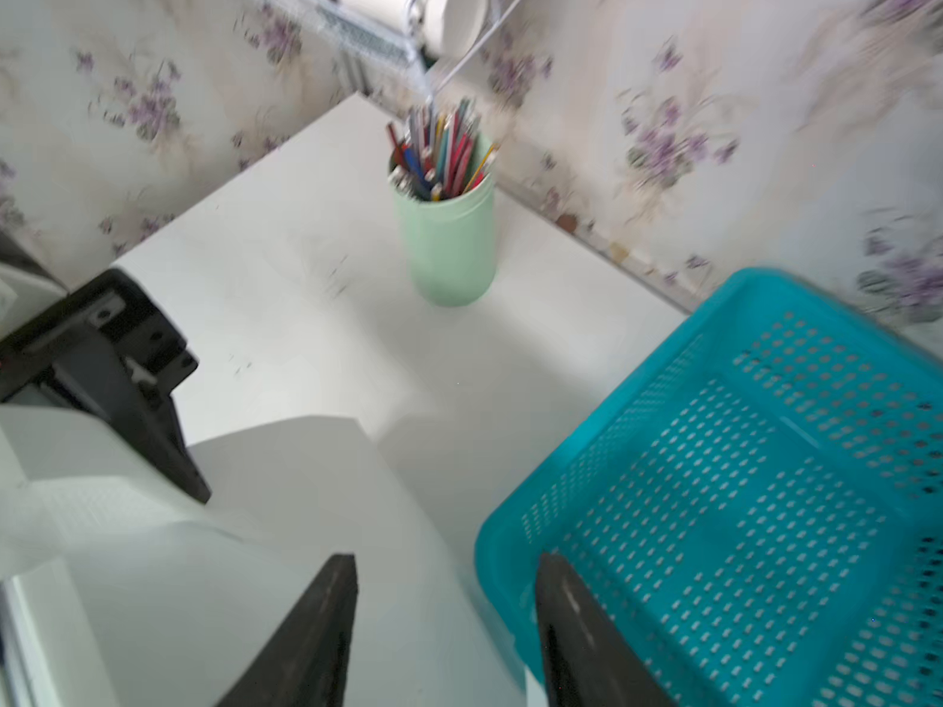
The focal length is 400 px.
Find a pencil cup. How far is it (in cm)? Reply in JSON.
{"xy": [448, 230], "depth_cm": 38.3}
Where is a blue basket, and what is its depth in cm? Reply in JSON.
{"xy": [772, 504], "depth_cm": 36.2}
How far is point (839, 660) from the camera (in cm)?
30.6
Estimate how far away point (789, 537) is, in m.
0.350
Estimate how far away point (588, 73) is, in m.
0.428
